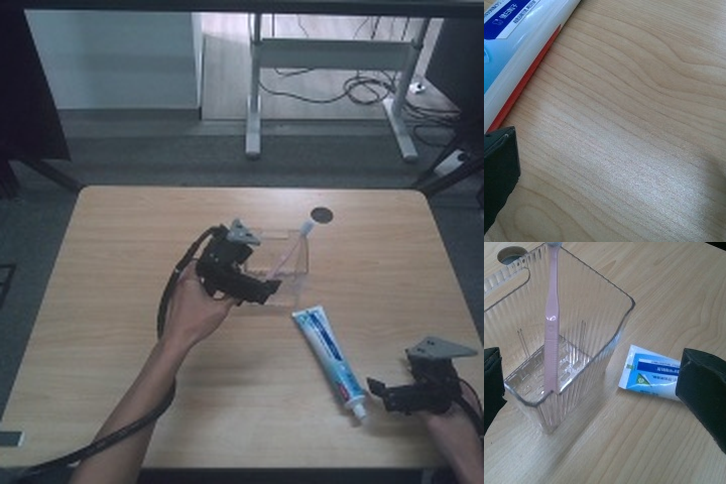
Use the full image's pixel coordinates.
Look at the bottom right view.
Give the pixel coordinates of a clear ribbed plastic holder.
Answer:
(529, 333)

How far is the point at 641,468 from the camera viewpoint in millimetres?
210

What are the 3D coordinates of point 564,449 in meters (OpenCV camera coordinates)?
(-0.039, 0.083, 0.206)

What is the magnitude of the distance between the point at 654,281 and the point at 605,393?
20.0cm

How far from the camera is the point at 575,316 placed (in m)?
0.225

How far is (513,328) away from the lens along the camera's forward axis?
19.6cm

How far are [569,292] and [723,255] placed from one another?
1.068 ft

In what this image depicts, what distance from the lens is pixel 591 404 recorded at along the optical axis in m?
0.232

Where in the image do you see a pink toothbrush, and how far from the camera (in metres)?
[551, 328], 0.179 metres

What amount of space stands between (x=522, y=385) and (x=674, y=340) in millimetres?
194

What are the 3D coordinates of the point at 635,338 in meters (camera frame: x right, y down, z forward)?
(0.038, -0.031, 0.284)

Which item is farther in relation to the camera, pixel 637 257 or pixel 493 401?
pixel 637 257

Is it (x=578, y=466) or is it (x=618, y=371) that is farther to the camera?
(x=618, y=371)

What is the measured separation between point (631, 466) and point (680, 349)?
15.3 cm

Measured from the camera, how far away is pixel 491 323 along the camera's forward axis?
171mm

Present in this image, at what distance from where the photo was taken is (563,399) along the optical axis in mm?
155

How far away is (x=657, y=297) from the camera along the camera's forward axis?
32.6cm

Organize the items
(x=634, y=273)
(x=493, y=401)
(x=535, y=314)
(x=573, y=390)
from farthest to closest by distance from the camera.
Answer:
(x=634, y=273)
(x=535, y=314)
(x=573, y=390)
(x=493, y=401)

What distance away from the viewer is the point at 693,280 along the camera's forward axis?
355 millimetres
